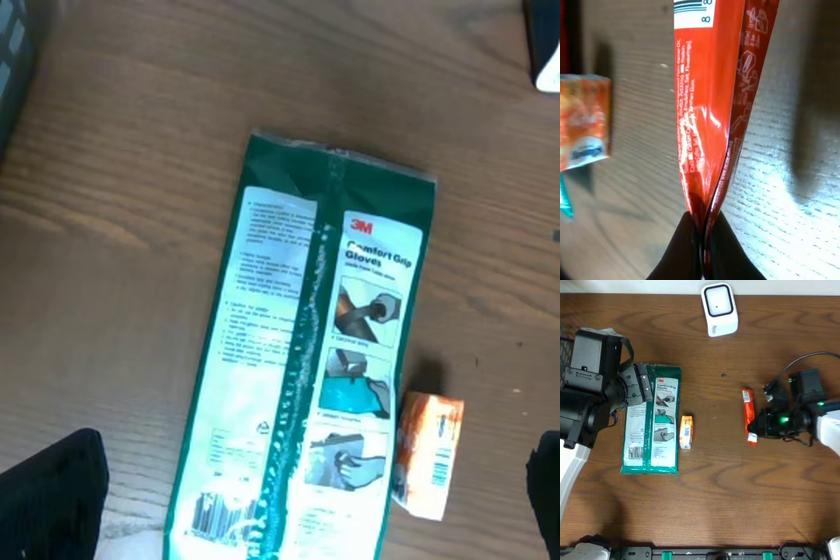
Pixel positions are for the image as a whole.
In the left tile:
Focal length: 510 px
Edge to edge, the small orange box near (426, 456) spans 4 cm.
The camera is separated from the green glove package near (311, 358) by 32 cm.
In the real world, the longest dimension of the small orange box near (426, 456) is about 8 cm.
